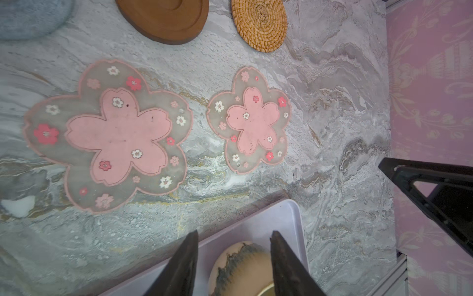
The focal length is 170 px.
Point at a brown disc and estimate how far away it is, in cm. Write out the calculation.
Pixel: (170, 22)
Opposite edges: (128, 22), (205, 22)
Size in the image = 205 - 128 = 77 px
Physical size ≈ 8.8 cm
Depth = focal length * physical size / size in the image = 170 * 8.8 / 77 = 19.4 cm
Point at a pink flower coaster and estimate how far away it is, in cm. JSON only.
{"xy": [114, 132], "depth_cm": 18.4}
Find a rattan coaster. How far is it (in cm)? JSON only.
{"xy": [260, 19], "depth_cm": 26.2}
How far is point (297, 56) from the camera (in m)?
0.307
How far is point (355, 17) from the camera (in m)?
0.387
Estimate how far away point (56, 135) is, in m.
0.163
